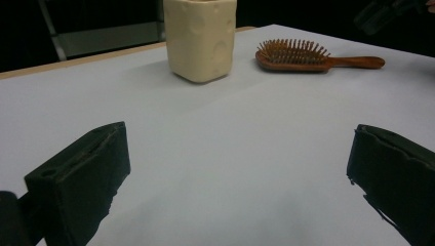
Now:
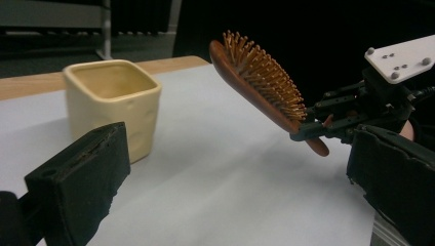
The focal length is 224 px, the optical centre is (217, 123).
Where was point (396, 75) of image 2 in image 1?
out of view
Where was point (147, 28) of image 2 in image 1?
hidden
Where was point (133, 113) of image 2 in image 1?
[218, 18]
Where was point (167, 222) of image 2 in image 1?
[258, 108]
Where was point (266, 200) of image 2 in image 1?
[347, 97]
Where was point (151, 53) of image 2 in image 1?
hidden
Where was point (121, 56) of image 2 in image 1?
hidden
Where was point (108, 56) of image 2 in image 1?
hidden
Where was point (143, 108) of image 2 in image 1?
[225, 15]
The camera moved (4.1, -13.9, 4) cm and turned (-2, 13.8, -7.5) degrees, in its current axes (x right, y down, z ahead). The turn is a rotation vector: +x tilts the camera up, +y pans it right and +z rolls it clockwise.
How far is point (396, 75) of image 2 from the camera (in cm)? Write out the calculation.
Same point in image 1: out of view, so can't triangulate
Estimated depth ≈ 22.4 cm
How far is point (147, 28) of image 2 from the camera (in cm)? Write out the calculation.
Same point in image 1: hidden, so can't triangulate
Estimated depth ≈ 232.0 cm
